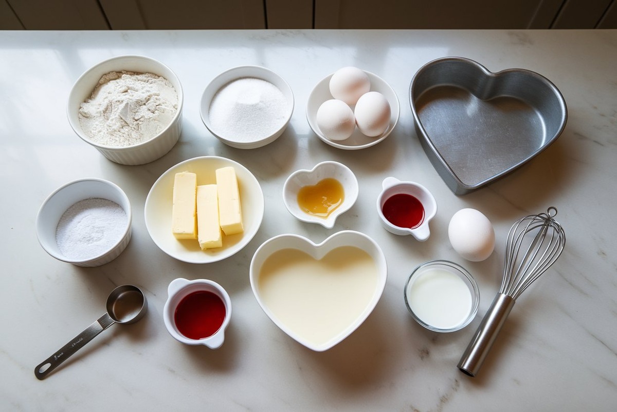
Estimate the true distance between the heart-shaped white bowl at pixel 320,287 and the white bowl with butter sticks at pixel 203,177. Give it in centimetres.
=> 20.6cm
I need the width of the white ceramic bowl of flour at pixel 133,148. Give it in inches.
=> 5.8in
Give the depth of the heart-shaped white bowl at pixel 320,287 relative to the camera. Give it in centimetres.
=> 68.7cm
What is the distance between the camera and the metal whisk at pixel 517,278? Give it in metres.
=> 0.711m
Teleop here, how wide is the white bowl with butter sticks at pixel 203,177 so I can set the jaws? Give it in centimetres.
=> 14.9cm
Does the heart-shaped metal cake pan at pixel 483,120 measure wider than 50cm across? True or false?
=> false
